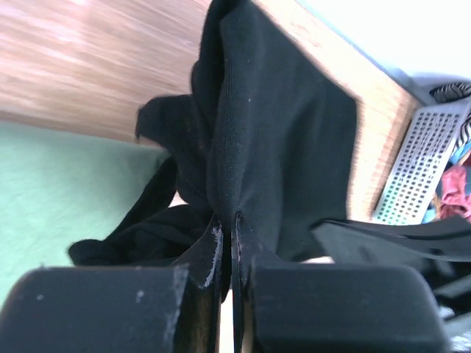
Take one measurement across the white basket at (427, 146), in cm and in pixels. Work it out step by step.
True span ≈ 10.0 cm
Edges: (399, 151), (443, 170)
Span in pixels = sqrt((443 - 399)^2 + (170 - 151)^2) = 48 px
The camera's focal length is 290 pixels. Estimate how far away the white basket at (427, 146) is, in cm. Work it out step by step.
Depth = focal length * true span / span in pixels = 290 * 10.0 / 48 = 60.4 cm
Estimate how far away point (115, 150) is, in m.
0.279
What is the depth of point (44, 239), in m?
0.265
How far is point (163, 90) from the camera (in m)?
0.289
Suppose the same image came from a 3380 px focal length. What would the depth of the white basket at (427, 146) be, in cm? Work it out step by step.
Depth = focal length * true span / span in pixels = 3380 * 10.0 / 48 = 704.2 cm
